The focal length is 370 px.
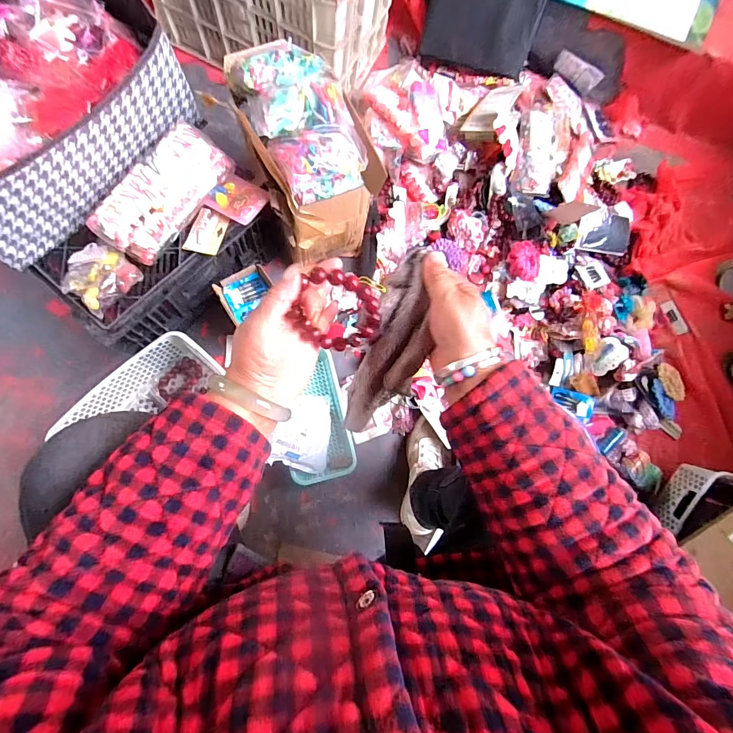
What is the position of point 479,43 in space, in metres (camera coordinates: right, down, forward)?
(0.283, -0.811, 0.937)

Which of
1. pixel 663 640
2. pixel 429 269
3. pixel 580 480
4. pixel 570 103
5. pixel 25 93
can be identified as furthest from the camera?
pixel 570 103

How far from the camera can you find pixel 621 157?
1079mm

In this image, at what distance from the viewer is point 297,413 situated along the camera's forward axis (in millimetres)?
707

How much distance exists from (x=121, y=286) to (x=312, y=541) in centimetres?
57.3

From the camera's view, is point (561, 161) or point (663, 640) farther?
point (561, 161)

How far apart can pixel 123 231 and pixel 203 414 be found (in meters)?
0.446

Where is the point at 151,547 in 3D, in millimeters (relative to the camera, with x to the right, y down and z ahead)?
(-145, 123, 252)

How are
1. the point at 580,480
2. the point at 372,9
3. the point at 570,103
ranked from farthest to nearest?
the point at 570,103
the point at 372,9
the point at 580,480

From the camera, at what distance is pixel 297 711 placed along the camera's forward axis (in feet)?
0.552

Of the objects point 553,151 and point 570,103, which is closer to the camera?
point 553,151

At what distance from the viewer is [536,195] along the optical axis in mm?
891

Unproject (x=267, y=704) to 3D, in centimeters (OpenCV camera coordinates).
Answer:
(-4.6, 15.5, 17.2)

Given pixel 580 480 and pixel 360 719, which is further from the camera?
pixel 580 480

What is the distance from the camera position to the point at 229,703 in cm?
17.5

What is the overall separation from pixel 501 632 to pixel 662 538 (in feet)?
0.473

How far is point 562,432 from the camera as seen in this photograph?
295 millimetres

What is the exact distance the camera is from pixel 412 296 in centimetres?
34.9

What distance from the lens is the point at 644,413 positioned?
82.5 cm

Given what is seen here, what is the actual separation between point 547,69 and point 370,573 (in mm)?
1322

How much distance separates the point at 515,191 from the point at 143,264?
81.8cm

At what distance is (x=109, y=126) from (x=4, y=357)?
20.87 inches

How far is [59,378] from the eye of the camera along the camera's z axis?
0.767 meters
